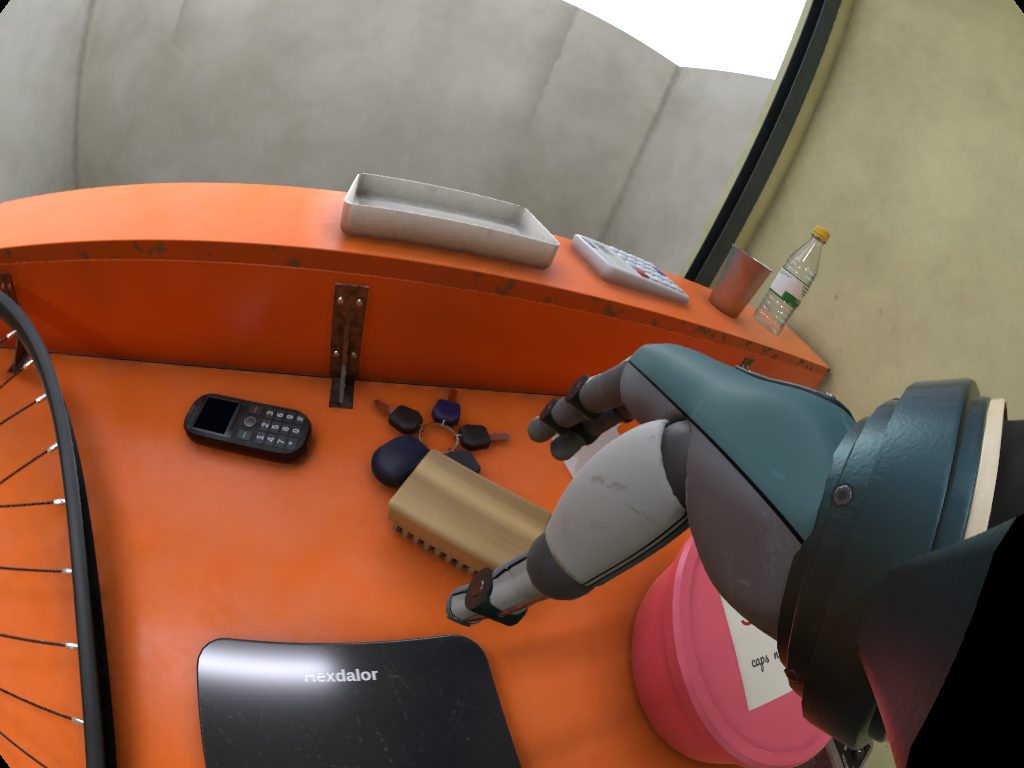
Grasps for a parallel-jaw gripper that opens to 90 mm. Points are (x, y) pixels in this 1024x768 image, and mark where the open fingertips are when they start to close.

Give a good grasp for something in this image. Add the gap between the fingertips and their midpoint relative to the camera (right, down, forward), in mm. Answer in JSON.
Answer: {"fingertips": [[235, 476], [255, 394]], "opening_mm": 86, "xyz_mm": [-211, 38, 249]}

